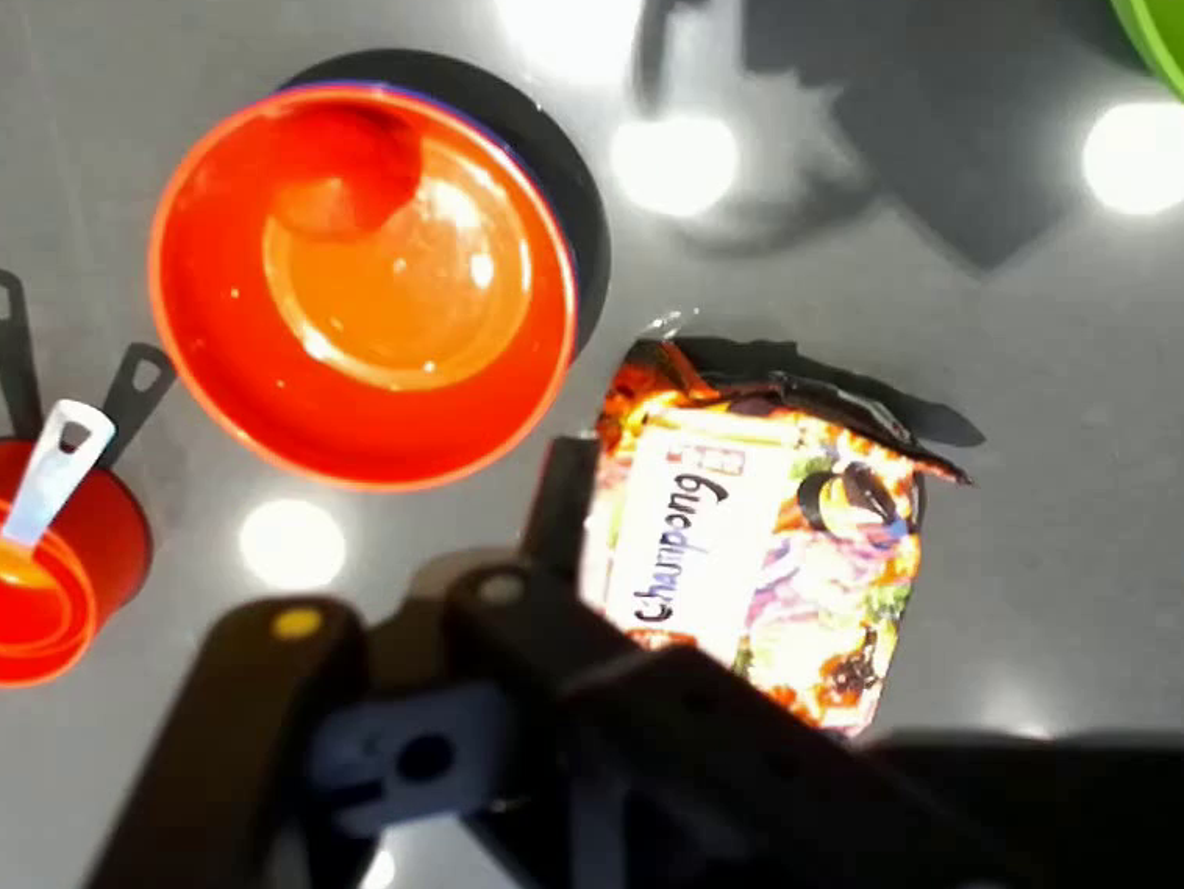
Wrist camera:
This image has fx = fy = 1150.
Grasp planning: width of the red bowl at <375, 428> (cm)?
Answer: approximately 13.6 cm
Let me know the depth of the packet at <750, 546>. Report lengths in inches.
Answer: approximately 16.3 in
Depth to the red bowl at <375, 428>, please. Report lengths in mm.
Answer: approximately 424 mm
